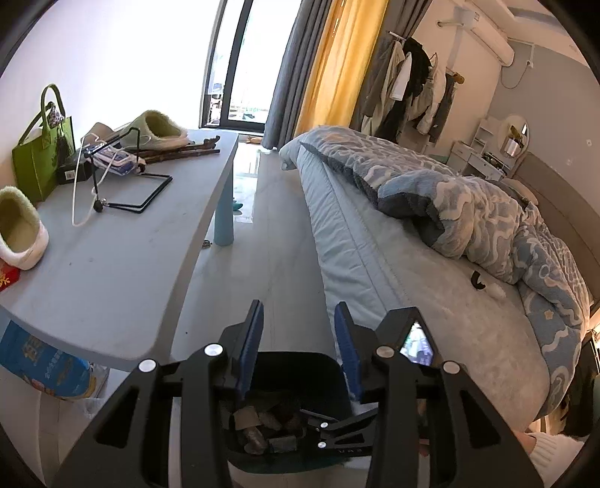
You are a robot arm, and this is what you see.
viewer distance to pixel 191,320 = 25.9 inches
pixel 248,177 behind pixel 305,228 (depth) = 10.8 inches
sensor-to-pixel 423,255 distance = 16.1 inches
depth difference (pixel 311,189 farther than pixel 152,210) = 23.0 inches
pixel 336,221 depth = 24.6 inches
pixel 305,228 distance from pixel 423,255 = 30.3 inches
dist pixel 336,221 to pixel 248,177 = 38.4 inches
